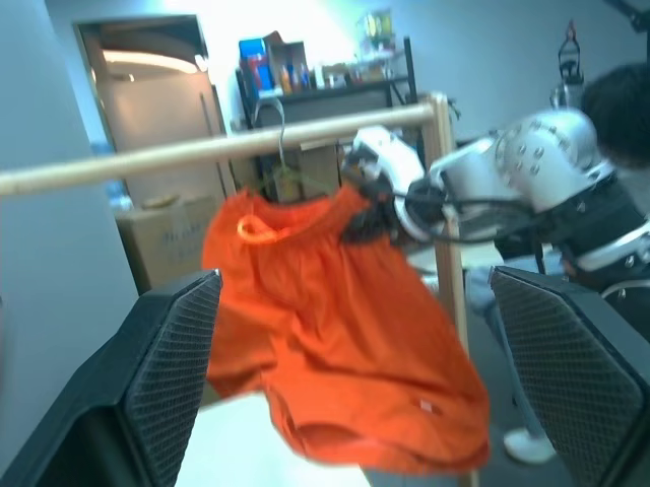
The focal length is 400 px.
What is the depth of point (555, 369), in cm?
7.8
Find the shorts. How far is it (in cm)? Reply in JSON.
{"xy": [341, 334], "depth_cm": 45.7}
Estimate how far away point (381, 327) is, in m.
0.44
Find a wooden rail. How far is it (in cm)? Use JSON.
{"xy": [204, 152], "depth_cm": 47.3}
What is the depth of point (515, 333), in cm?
9.4
